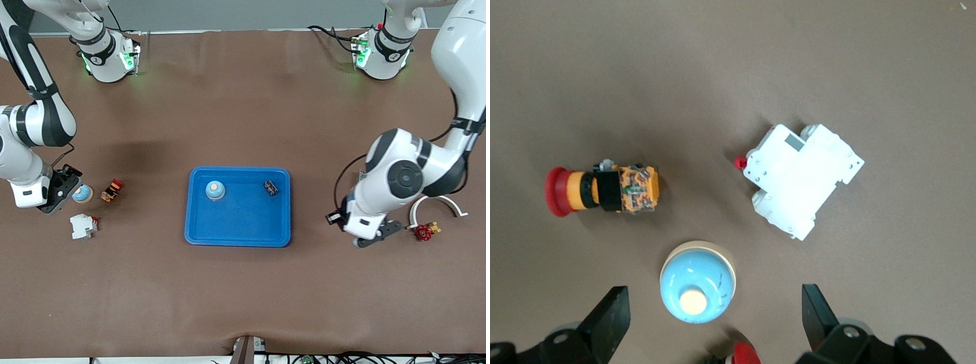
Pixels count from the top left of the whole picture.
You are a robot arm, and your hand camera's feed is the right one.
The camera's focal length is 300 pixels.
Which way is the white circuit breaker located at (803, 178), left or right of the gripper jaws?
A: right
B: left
A

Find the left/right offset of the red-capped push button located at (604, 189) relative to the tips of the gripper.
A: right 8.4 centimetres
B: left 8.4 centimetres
B

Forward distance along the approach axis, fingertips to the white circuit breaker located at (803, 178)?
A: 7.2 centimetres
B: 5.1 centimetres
B

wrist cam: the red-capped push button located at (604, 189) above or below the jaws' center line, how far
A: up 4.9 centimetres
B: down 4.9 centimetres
A

